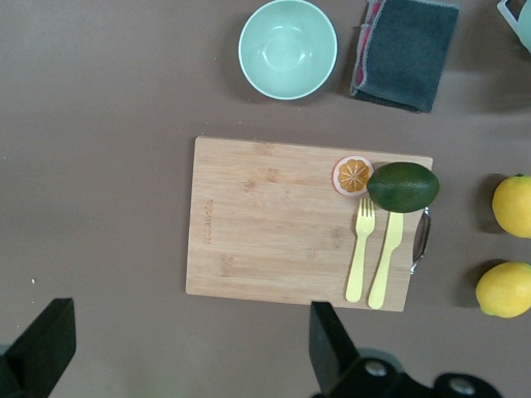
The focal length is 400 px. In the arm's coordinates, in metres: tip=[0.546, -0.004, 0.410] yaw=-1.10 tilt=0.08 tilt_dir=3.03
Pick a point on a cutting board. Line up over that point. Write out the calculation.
Cutting board: at (272, 238)
Going straight down, the gripper lands at: (223, 157)
Offset right in the picture ≈ 0.068 m
Offset up in the picture ≈ -0.119 m
Picture right, in the arm's axes = (cos(yaw), sin(yaw)) = (cos(-1.10), sin(-1.10)) = (0.454, -0.891)
Picture up, in the arm's axes = (-sin(yaw), cos(yaw)) = (0.891, 0.454)
Move = offset right · picture right + offset up · picture up = 0.068 · (0.454, -0.891) + (-0.119) · (0.891, 0.454) = (-0.075, -0.115) m
New position = tip + move = (0.546, -0.004) + (-0.075, -0.115) = (0.471, -0.119) m
Distance to move = √((-0.075)² + (-0.115)²) = 0.137 m
Already lined up (within 0.02 m)? 0.137 ≥ 0.02, so no
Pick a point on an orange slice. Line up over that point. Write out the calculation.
Orange slice: at (351, 173)
Going straight down, the gripper lands at: (223, 157)
Offset right in the picture ≈ 0.175 m
Offset up in the picture ≈ -0.023 m
Picture right, in the arm's axes = (cos(yaw), sin(yaw)) = (cos(-1.10), sin(-1.10)) = (0.454, -0.891)
Picture up, in the arm's axes = (-sin(yaw), cos(yaw)) = (0.891, 0.454)
Move = offset right · picture right + offset up · picture up = 0.175 · (0.454, -0.891) + (-0.023) · (0.891, 0.454) = (0.059, -0.166) m
New position = tip + move = (0.546, -0.004) + (0.059, -0.166) = (0.605, -0.170) m
Distance to move = √(0.059² + (-0.166)²) = 0.176 m
Already lined up (within 0.02 m)? 0.176 ≥ 0.02, so no
